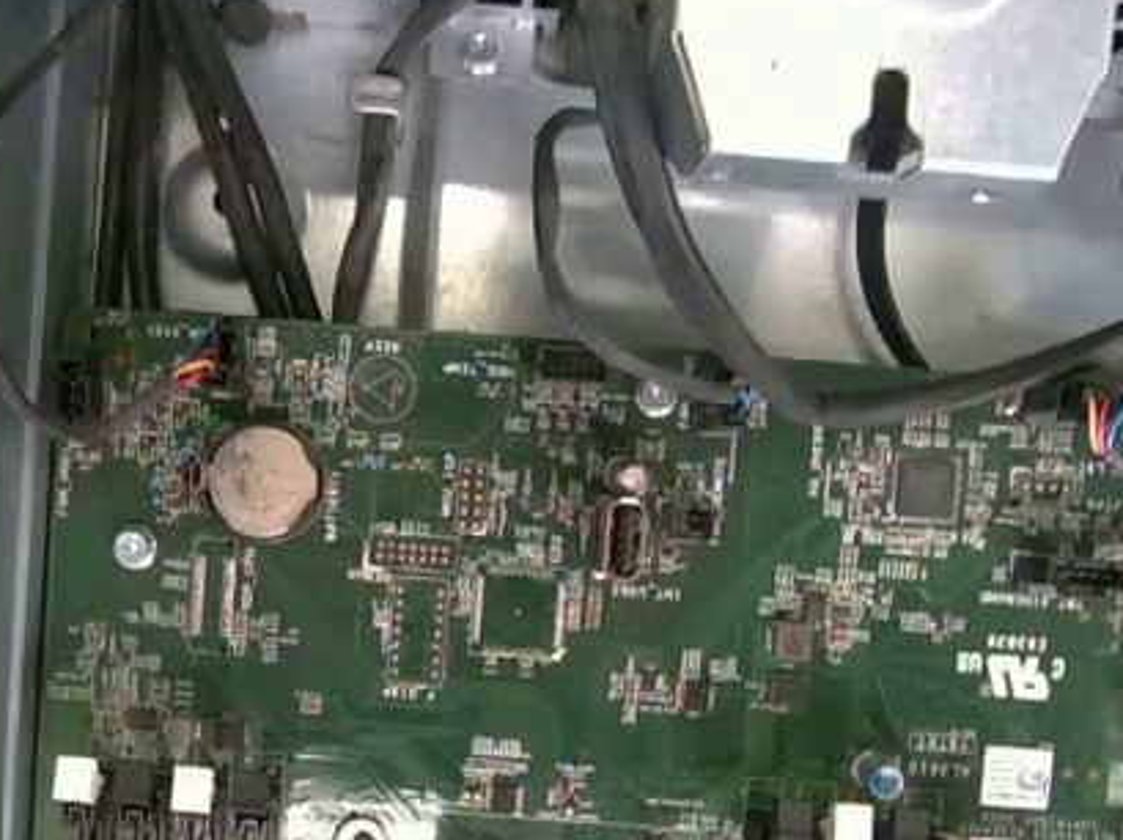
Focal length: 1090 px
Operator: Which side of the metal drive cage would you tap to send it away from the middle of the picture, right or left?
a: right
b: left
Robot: b
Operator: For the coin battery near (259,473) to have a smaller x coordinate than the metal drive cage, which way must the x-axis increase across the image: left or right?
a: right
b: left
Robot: a
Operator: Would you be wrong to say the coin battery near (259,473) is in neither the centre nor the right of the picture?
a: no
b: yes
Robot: a
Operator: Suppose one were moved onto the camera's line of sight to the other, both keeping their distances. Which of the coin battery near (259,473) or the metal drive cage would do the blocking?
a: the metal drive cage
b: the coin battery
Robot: a
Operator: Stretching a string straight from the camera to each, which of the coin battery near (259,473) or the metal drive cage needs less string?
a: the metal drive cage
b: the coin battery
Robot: a
